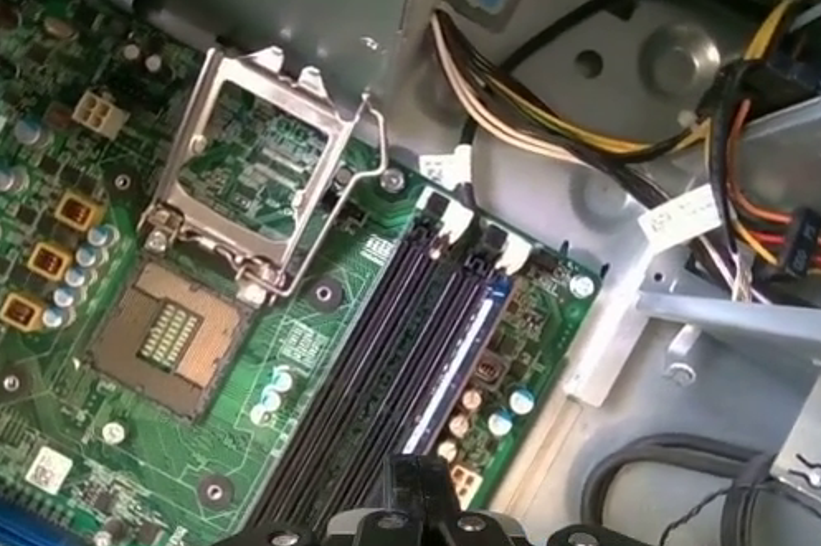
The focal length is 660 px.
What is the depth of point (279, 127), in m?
0.213
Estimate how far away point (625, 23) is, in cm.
22.7
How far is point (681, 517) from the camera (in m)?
0.234
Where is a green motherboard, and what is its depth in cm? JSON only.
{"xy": [12, 114], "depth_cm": 20.9}
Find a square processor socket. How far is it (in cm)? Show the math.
Pixel: (166, 345)
Opposite edges: (114, 311), (225, 367)
Size in pixels = √((225 − 114)² + (367 − 311)²) = 124 px
True size ≈ 4.0 cm
Distance from the camera = focal length × true size / size in pixels = 660 × 4.0 / 124 = 21.3 cm
